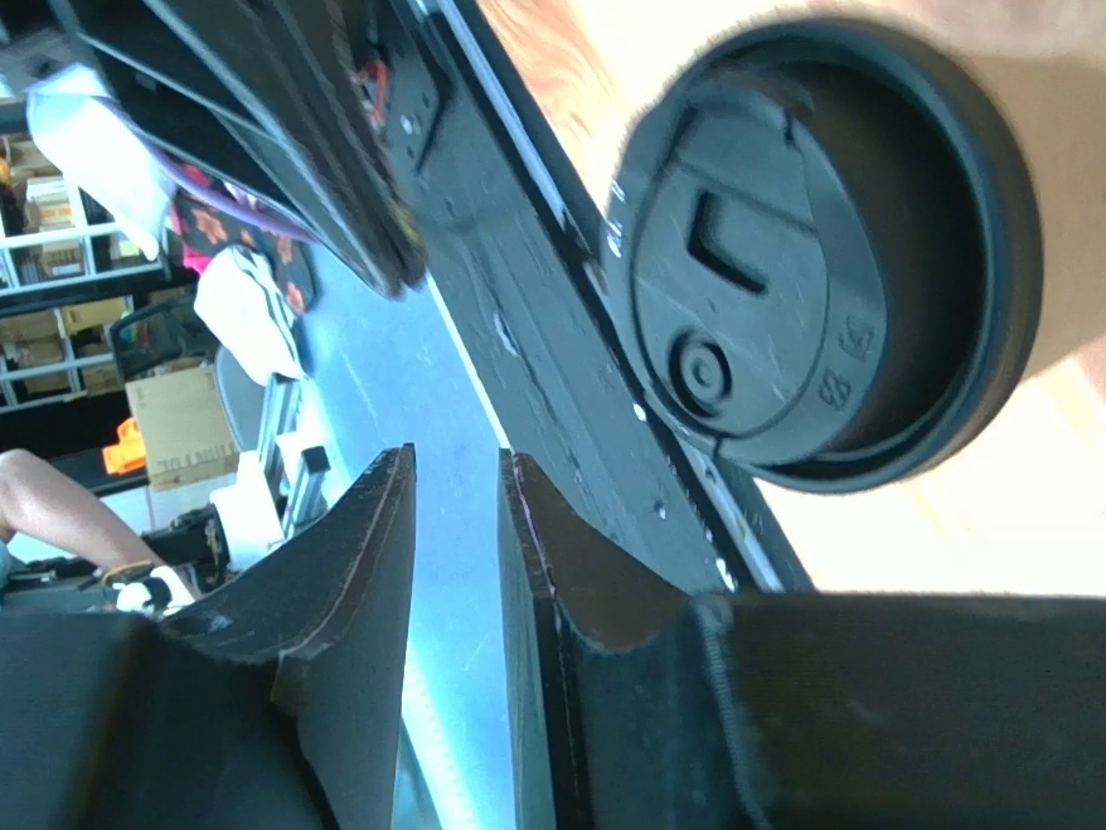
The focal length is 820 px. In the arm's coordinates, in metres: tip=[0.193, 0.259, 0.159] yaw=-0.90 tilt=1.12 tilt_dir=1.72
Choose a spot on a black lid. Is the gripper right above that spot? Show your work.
Black lid: pixel (826, 255)
Spot straight below the gripper: (669, 404)
Error right in the picture ≈ 0.034 m
Error up in the picture ≈ 0.041 m
Picture right, in the arm's axes = (cos(yaw), sin(yaw)) = (cos(-0.90), sin(-0.90)) = (0.622, -0.783)
Picture up, in the arm's axes = (-sin(yaw), cos(yaw)) = (0.783, 0.622)
Move = error right × picture right + error up × picture up = 0.034 × (0.622, -0.783) + 0.041 × (0.783, 0.622) = (0.053, -0.001) m
Goal = tip + move = (0.193, 0.259) + (0.053, -0.001) = (0.246, 0.258) m
Length of the move = √(0.053² + (-0.001)²) = 0.053 m
Lined up (within 0.02 m)? 0.053 ≥ 0.02, so no
